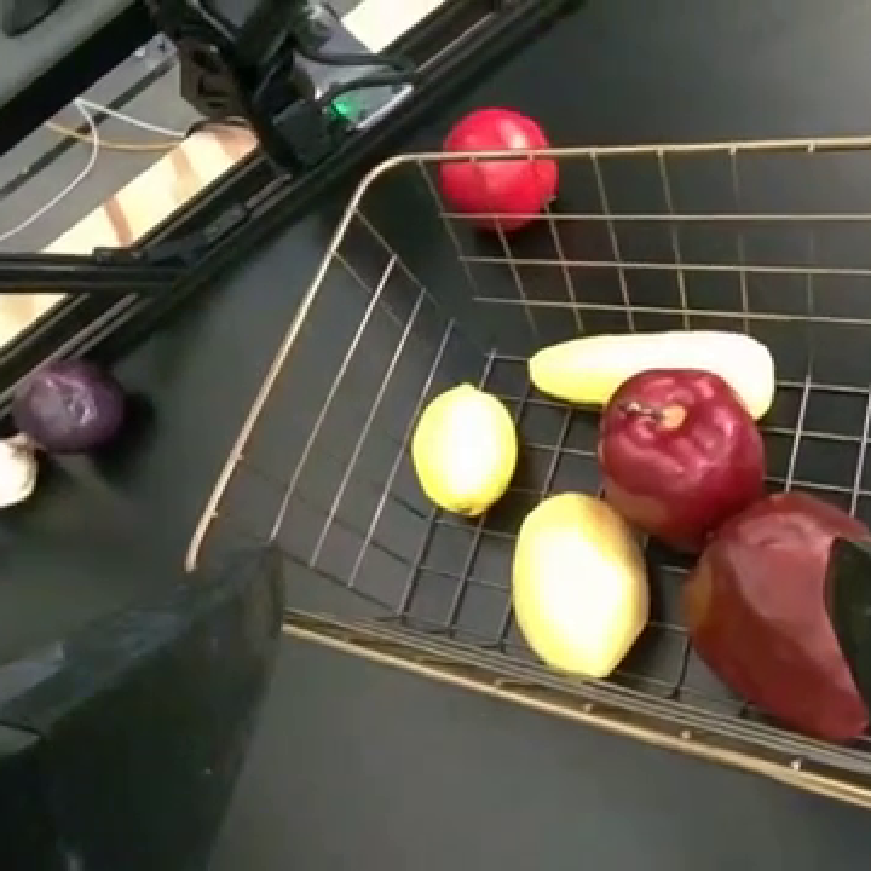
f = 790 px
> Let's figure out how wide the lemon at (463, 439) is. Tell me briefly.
The lemon at (463, 439): about 2.1 in.
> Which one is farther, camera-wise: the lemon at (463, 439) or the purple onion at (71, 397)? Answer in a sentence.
The purple onion is deeper.
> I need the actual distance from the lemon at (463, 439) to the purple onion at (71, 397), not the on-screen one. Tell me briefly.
Straight line: 11.5 in.
